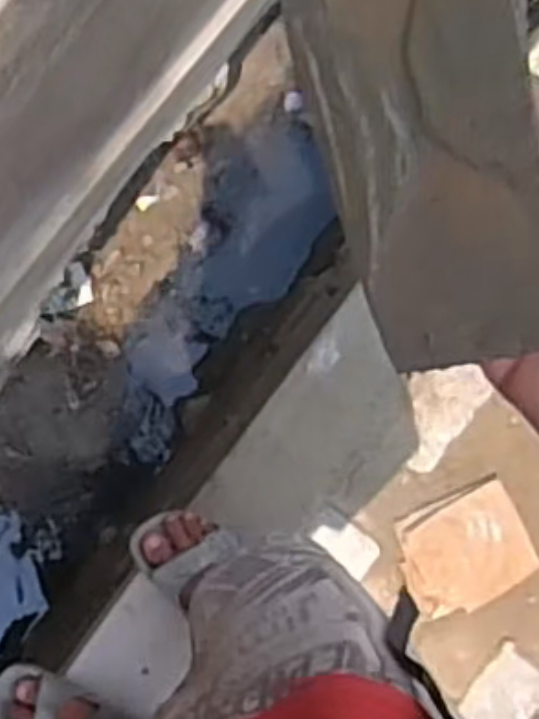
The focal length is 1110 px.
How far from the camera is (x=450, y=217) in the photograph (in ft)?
1.024

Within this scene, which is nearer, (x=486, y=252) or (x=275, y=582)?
(x=486, y=252)

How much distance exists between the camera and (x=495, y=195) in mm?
302

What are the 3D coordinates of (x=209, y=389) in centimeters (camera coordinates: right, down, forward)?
(-9.4, 4.6, 170.9)

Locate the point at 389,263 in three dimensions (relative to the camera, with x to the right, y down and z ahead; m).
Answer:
(0.034, -0.028, 0.326)

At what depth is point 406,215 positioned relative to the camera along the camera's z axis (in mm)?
319

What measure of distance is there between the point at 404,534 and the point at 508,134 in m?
1.189

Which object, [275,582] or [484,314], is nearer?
[484,314]

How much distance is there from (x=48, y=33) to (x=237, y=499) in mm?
861

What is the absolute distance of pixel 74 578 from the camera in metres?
1.652

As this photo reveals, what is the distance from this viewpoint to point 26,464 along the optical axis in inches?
64.60

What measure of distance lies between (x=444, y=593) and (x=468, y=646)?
79mm

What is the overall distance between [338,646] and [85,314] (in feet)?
3.659

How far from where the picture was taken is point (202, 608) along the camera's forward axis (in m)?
0.769

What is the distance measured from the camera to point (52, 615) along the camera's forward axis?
5.373 ft

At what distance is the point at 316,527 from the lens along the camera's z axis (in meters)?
1.393

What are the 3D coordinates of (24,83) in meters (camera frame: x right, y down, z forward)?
(-0.143, -0.161, 0.634)

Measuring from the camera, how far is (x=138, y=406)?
169.2cm

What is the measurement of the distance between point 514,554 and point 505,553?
1.2cm

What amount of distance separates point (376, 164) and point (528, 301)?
57 mm
